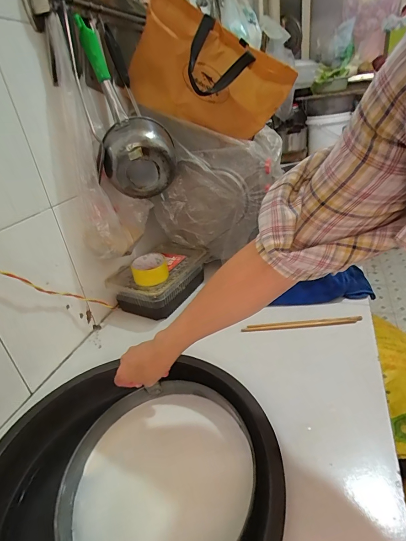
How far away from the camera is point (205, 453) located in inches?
19.46

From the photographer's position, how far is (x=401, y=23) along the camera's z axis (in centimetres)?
196.2

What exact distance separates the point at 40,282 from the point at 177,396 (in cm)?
33.9

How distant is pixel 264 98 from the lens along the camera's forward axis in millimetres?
766

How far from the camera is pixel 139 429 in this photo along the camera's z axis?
54.5 cm

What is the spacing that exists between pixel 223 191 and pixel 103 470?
2.042ft

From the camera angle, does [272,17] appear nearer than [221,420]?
No

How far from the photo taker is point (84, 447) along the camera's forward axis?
0.51 metres

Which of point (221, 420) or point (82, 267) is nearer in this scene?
point (221, 420)

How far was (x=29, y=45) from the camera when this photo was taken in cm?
54.1

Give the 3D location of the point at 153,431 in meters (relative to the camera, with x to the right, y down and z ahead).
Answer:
(-0.085, 0.278, 0.539)

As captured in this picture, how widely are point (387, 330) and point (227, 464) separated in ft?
3.68

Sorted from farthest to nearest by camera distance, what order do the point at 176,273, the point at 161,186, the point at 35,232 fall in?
the point at 176,273 > the point at 161,186 > the point at 35,232

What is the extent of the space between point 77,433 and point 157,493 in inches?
7.26

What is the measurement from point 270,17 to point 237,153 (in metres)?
2.00

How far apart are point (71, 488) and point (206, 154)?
71.5 cm

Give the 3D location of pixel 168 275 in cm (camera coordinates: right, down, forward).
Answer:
(-8.4, 1.1, 74.5)

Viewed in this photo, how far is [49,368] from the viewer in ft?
2.04

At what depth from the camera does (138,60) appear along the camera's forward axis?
69.5 cm

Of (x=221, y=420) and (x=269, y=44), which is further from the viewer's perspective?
(x=269, y=44)

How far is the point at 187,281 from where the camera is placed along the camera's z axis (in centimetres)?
78.3

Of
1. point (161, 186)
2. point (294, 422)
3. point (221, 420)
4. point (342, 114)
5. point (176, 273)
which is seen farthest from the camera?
point (342, 114)

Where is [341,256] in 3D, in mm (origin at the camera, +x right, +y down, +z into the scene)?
(132, -13, 296)
